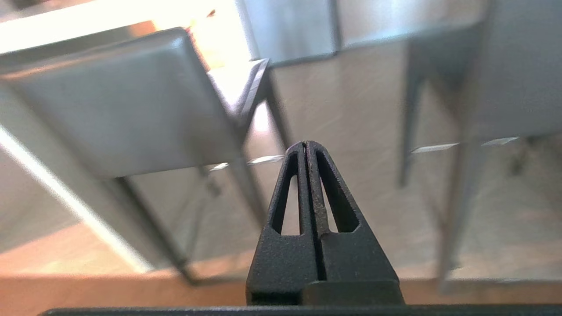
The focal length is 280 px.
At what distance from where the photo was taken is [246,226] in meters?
1.112

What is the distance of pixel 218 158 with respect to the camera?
56.6cm

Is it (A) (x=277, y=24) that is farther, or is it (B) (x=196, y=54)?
(A) (x=277, y=24)

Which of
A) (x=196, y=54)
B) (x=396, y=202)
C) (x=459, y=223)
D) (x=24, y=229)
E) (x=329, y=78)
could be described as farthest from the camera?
(x=329, y=78)

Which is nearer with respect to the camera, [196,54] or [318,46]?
[196,54]

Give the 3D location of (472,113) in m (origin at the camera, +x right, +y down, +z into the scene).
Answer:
(0.282, -0.071, 0.425)

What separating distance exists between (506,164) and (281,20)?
1578mm

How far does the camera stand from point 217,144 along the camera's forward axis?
541mm

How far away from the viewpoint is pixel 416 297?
794 mm

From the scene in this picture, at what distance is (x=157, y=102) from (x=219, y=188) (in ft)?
2.829

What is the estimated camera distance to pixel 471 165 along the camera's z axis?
1.599 feet

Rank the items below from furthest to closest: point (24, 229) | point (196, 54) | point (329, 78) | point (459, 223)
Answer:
point (329, 78)
point (24, 229)
point (459, 223)
point (196, 54)

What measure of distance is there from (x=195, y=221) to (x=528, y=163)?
4.193ft

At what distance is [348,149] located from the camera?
1302 millimetres

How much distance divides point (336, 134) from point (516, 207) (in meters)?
0.745

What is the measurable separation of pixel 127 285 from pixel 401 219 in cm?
100.3

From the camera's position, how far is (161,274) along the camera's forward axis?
1033 mm

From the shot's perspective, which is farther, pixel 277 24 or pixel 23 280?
pixel 277 24

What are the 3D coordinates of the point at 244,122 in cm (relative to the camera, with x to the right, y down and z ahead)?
(-8.5, -8.0, 60.5)

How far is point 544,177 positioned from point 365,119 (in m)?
0.720

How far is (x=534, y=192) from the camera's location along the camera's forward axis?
3.070 feet

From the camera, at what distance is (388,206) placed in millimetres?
1027

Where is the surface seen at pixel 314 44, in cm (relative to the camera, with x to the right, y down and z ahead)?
(21.5, -82.9, 204.7)
